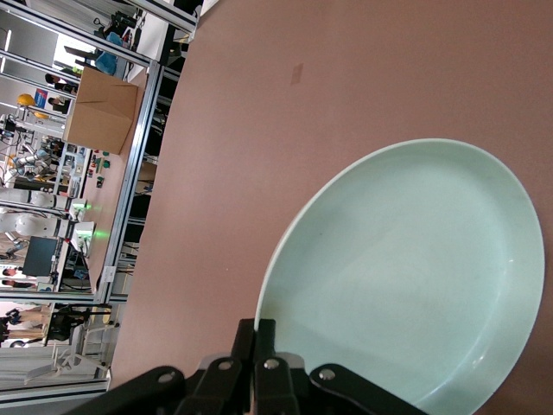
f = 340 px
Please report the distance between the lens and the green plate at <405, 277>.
Around 16.9 cm.
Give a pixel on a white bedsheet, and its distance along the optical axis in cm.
I don't see any white bedsheet in this image.
